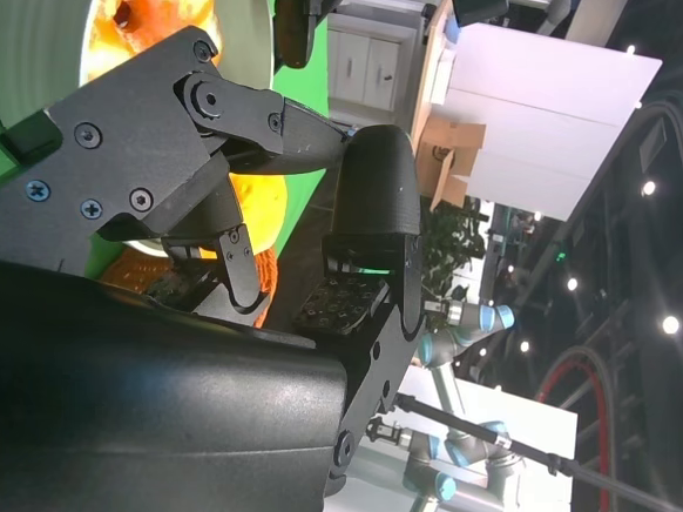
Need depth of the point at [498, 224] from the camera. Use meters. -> 5.339m.
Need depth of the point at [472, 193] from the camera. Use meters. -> 2.788m.
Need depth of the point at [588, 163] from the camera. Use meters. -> 2.441m.
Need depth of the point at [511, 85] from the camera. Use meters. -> 2.245m.
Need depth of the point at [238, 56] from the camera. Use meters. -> 0.375m.
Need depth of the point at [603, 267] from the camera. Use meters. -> 4.683m.
